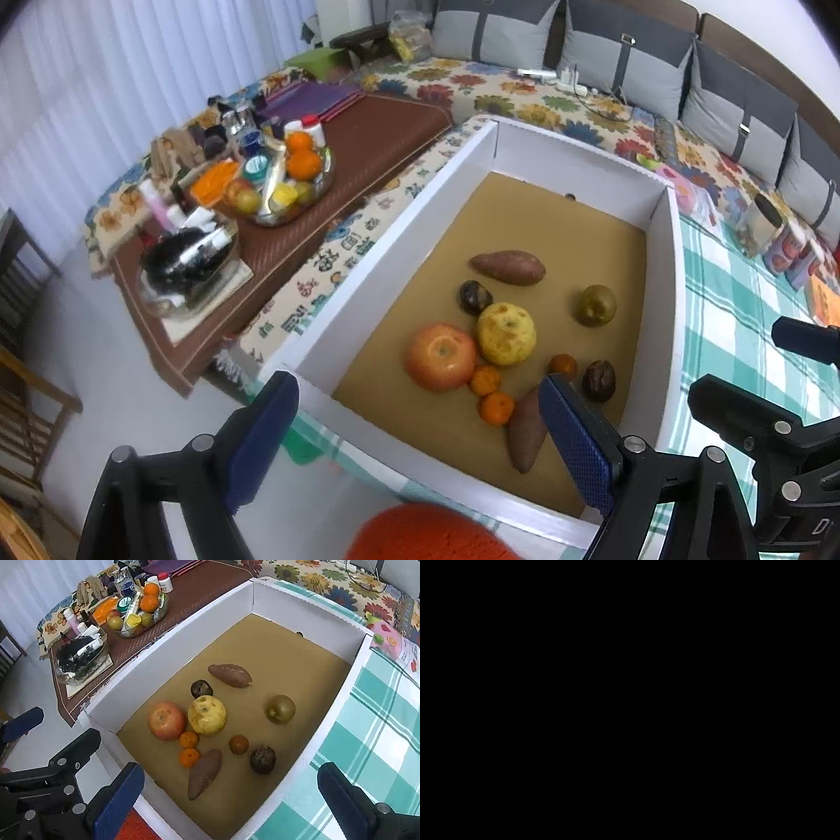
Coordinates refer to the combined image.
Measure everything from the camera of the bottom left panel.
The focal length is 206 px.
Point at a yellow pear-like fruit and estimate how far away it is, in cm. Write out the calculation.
Pixel: (207, 715)
Edges: (198, 733), (216, 697)
Size in the image = √((216 - 198)² + (733 - 697)²) = 40 px
True size ≈ 6.4 cm
Distance from the camera = focal length × true size / size in the image = 206 × 6.4 / 40 = 33.0 cm
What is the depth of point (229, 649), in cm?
44.6
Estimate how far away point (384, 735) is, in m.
0.320
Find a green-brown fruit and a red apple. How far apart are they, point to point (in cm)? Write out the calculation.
Green-brown fruit: pixel (280, 708), depth ≈ 32.2 cm
Red apple: pixel (167, 720), depth ≈ 31.7 cm
Offset in the image plane ≈ 18.3 cm
Depth offset = 32.2 - 31.7 = 0.5 cm
Distance = √(offset in the image plane² + depth offset²) = √(18.3² + 0.5²) = 18.3 cm
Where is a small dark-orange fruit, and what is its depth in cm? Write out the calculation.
Pixel: (239, 744)
Edges: (229, 745), (249, 745)
Size in the image = 249 - 229 = 20 px
True size ≈ 3.2 cm
Distance from the camera = focal length × true size / size in the image = 206 × 3.2 / 20 = 33.0 cm
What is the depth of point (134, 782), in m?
0.097
